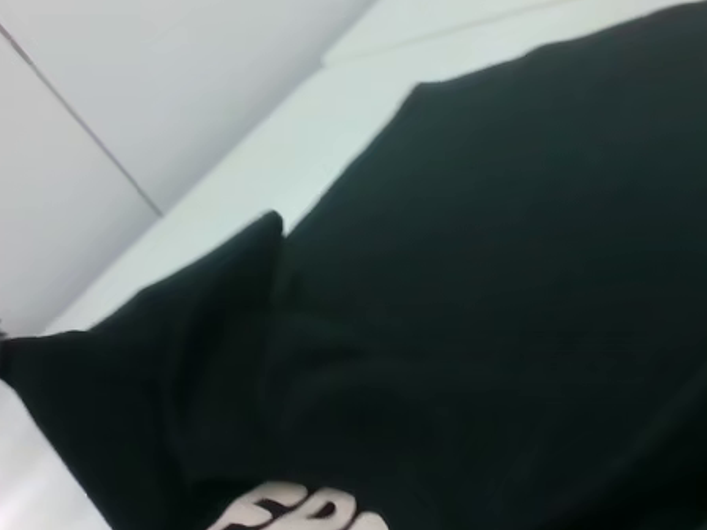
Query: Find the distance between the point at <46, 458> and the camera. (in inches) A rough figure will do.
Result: Approximately 25 in.
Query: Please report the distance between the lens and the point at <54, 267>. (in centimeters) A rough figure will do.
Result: Looks like 95 cm.
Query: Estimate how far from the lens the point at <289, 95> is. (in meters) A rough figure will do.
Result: 1.05 m or so.
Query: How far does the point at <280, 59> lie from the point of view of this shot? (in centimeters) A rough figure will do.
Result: 105 cm from the camera.
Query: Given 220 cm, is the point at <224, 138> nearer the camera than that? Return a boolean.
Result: True
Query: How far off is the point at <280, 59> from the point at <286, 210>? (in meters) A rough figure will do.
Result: Close to 0.37 m.
